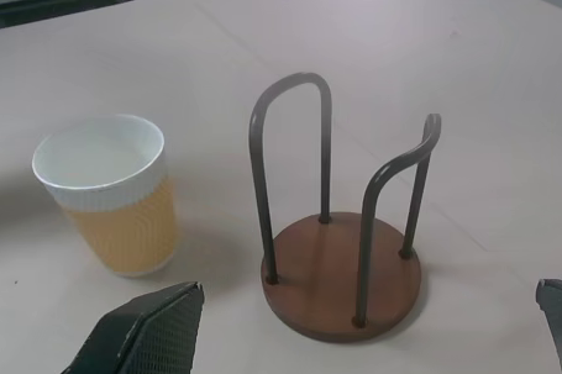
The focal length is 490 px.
The span of the yellow-tan paper cup at (117,221) from edge to edge is 6.3 cm.
In real life, the yellow-tan paper cup at (117,221) is about 9.9 cm long.
